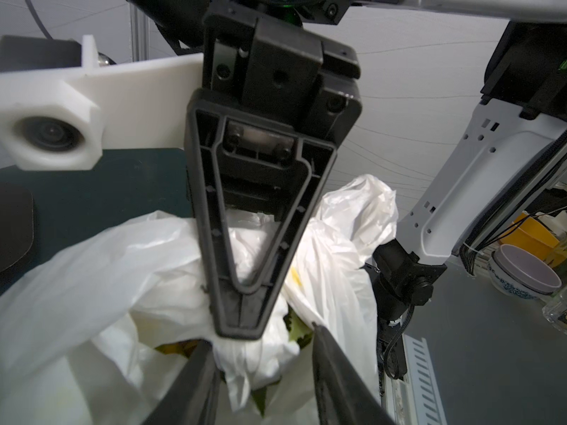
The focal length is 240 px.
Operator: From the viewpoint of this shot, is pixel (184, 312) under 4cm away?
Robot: No
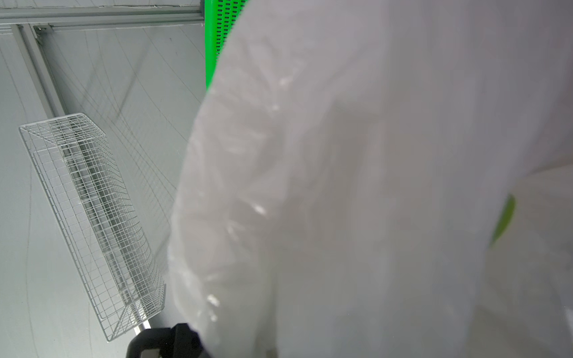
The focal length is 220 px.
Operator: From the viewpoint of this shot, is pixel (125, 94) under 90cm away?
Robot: Yes
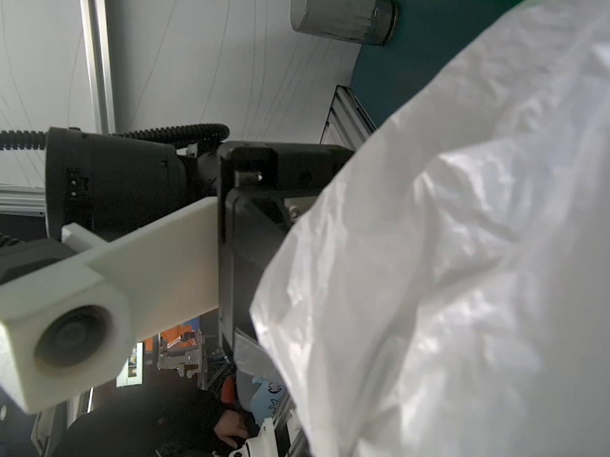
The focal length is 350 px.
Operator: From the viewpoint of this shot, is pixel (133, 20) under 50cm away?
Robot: No
